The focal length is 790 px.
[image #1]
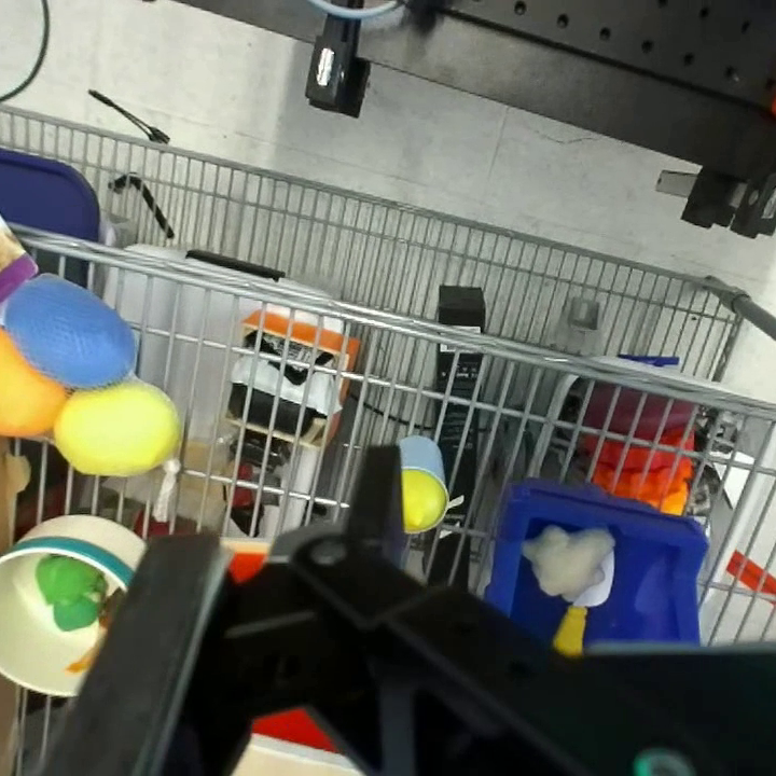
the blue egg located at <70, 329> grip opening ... 6 centimeters
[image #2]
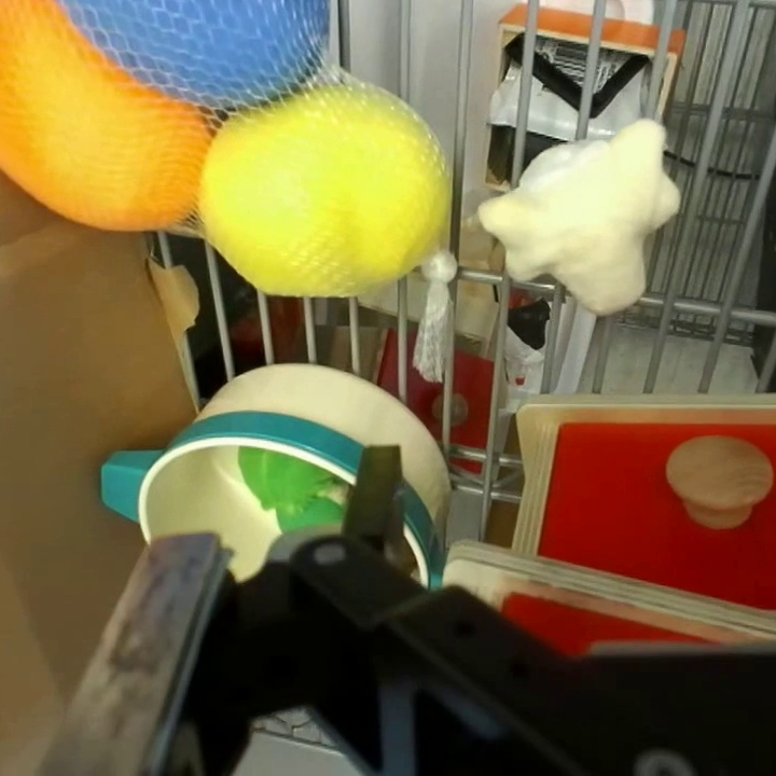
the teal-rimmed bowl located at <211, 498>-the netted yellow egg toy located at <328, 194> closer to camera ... the netted yellow egg toy
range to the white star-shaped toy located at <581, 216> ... 24 centimeters
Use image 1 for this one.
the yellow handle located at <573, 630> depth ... 62 centimeters
